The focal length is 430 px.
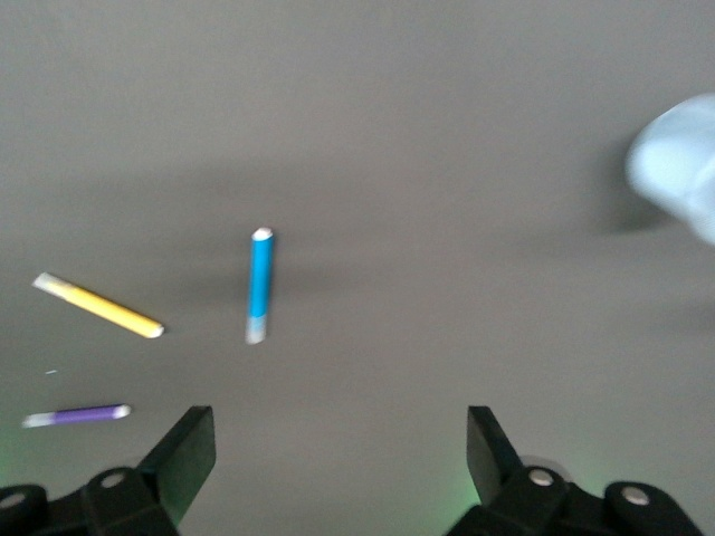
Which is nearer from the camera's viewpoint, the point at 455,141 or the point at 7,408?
the point at 455,141

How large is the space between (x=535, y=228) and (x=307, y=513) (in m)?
0.527

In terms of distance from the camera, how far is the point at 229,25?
0.333 meters

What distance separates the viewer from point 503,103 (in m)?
0.354

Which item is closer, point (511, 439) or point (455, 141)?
point (455, 141)

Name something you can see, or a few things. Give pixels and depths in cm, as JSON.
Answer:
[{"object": "pale blue cup", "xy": [680, 162], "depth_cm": 32.1}]

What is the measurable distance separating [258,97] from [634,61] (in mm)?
301

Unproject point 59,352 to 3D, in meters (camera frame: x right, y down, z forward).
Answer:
(-0.353, 0.097, 0.502)

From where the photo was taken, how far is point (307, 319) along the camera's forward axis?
46.7 centimetres

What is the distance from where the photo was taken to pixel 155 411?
1.793ft

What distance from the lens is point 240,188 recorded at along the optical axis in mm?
398

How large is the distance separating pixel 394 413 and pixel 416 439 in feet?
0.178

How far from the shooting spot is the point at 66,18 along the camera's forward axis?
0.334 metres

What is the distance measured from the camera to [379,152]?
377mm

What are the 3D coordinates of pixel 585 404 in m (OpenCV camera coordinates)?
(0.270, 0.162, 0.515)

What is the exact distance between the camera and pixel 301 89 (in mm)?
354

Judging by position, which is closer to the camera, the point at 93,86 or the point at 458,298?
the point at 93,86

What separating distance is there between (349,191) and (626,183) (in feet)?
0.814
